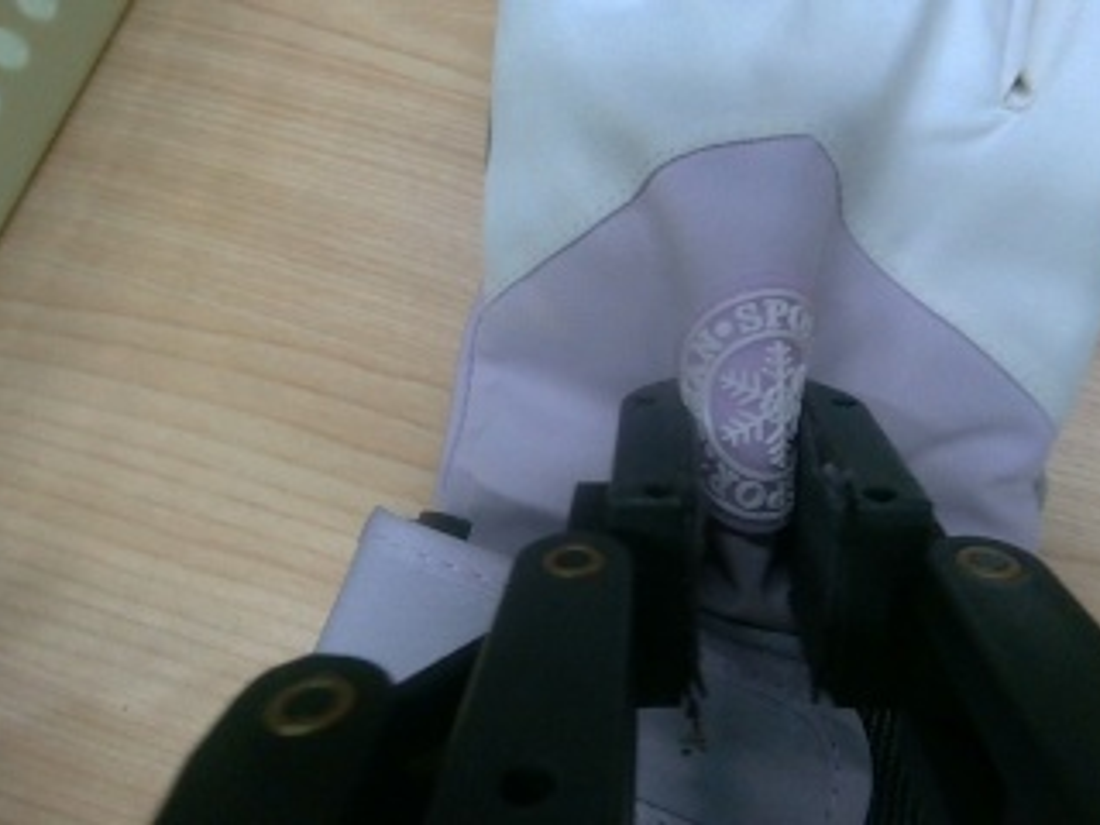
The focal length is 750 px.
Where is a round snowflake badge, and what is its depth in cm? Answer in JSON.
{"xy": [747, 338], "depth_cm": 8.7}
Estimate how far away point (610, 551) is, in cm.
7.0
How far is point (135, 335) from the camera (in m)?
0.18
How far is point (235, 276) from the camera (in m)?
0.19
